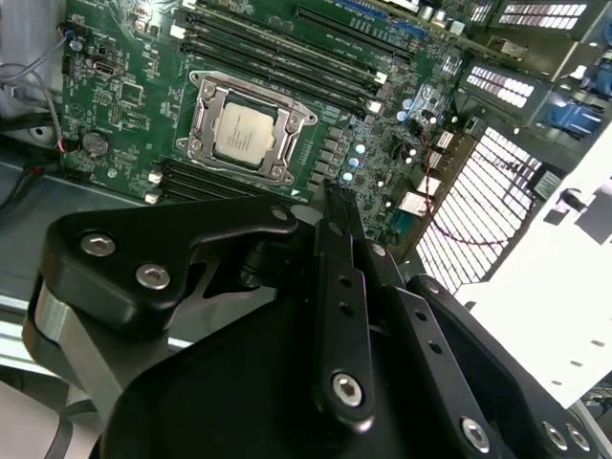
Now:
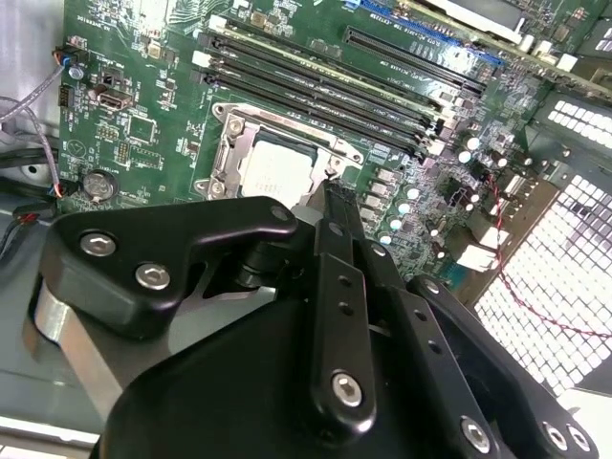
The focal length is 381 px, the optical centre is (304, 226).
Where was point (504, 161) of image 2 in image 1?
[434, 119]
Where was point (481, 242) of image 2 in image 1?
[418, 190]
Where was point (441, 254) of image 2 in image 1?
[388, 204]
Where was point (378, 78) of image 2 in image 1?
[325, 49]
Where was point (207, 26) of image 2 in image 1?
[182, 4]
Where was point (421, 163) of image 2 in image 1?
[363, 120]
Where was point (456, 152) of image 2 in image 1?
[395, 112]
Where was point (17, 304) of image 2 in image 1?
[28, 233]
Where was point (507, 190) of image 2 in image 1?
[439, 145]
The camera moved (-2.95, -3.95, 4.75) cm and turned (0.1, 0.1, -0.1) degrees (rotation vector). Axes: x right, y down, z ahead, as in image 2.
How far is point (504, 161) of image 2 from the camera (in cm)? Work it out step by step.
Same point in image 1: (434, 119)
Lens distortion: small
Without the rotation = (434, 119) rotated by (-0.1, -0.1, 0.1) degrees = (433, 120)
Disparity in x = 433 − 504 = -71 px
Pixels from centre = 433 − 304 = 129 px
Depth = (focal length × move right − pixels from centre × move ahead) ÷ disparity = (381 × (-2.95) − 129 × 4.75) ÷ (-71) = (-1123.95 − 612.75) ÷ (-71) = -1736.7 ÷ (-71) = 24.5 cm
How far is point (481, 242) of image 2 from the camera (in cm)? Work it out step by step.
Same point in image 1: (418, 190)
Lens distortion: small
Without the rotation = (418, 190) rotated by (-0.1, -0.1, 0.1) degrees = (417, 191)
Disparity in x = 417 − 481 = -64 px
Pixels from centre = 417 − 304 = 113 px
Depth = (focal length × move right − pixels from centre × move ahead) ÷ disparity = (381 × (-2.95) − 113 × 4.75) ÷ (-64) = (-1123.95 − 536.75) ÷ (-64) = -1660.7 ÷ (-64) = 25.9 cm
